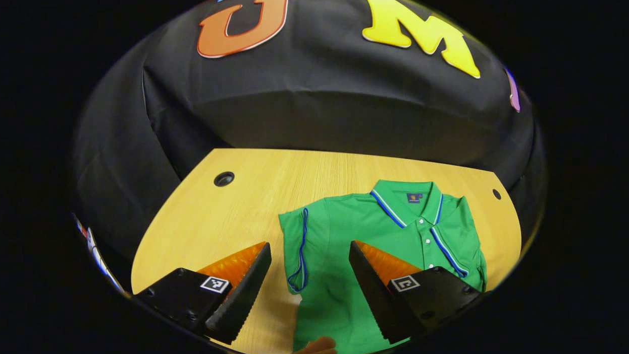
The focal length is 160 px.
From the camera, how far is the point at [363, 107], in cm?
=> Looks like 31.4 cm.
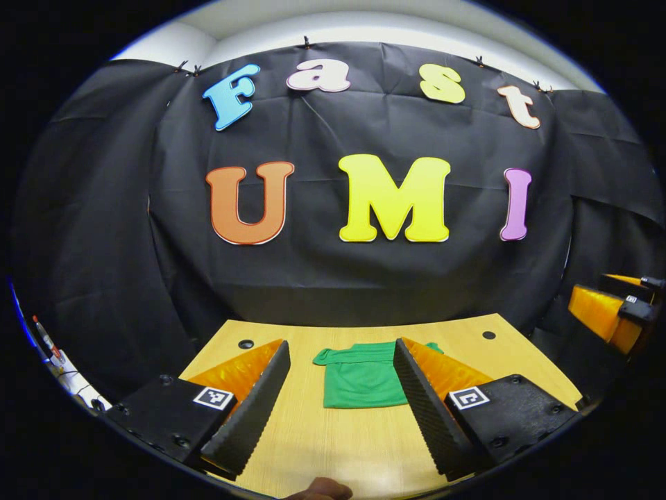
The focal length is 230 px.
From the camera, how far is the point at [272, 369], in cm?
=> Looks like 10.7 cm.
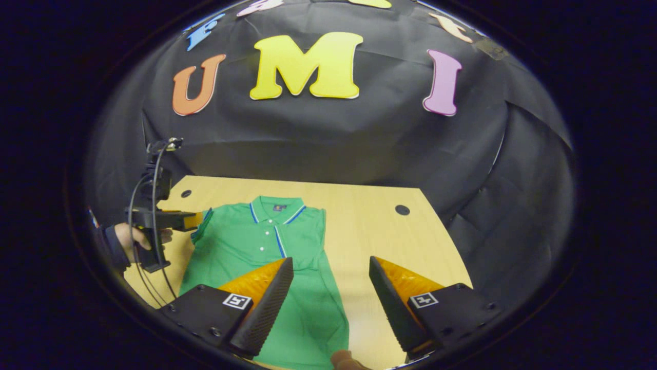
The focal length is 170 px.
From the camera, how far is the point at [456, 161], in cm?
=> Looks like 51.6 cm.
